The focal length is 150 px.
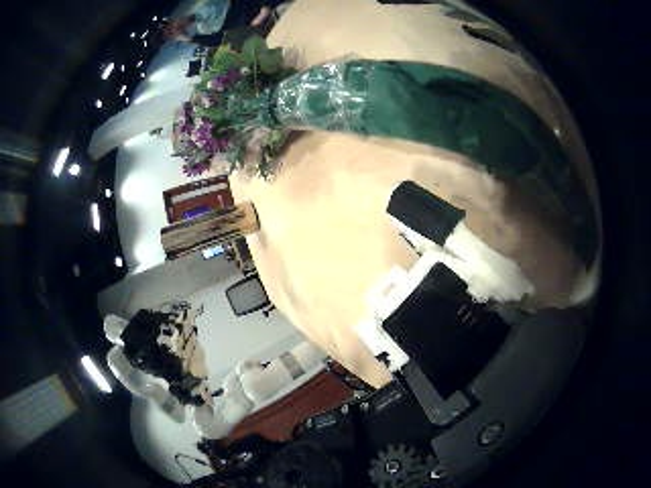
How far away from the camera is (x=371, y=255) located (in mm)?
157

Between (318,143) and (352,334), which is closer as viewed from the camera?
(318,143)

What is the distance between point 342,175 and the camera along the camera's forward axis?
0.501 feet

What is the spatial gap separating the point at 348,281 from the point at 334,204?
0.10 meters

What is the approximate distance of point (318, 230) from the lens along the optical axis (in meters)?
0.22

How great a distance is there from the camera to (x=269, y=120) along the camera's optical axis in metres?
0.10

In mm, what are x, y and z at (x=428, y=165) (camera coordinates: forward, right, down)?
(87, 76, -52)

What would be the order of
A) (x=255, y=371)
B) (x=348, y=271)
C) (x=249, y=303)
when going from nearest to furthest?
1. (x=348, y=271)
2. (x=255, y=371)
3. (x=249, y=303)

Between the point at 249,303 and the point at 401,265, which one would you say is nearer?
the point at 401,265

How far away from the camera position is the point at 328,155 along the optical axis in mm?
157

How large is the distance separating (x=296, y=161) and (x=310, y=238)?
0.391ft

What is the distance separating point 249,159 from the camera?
172mm

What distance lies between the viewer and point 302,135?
0.586 ft

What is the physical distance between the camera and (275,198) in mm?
300

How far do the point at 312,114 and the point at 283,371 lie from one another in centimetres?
57.5

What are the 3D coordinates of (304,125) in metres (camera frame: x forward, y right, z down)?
(0.085, -0.011, -0.075)

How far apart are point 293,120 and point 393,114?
65 millimetres

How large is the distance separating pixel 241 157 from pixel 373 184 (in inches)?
6.15

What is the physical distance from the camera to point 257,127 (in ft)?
0.38

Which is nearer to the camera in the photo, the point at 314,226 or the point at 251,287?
the point at 314,226

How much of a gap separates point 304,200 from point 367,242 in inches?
4.57

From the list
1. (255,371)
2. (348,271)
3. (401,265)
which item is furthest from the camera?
(255,371)

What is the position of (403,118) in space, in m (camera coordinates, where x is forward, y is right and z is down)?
(0.047, 0.034, -0.050)
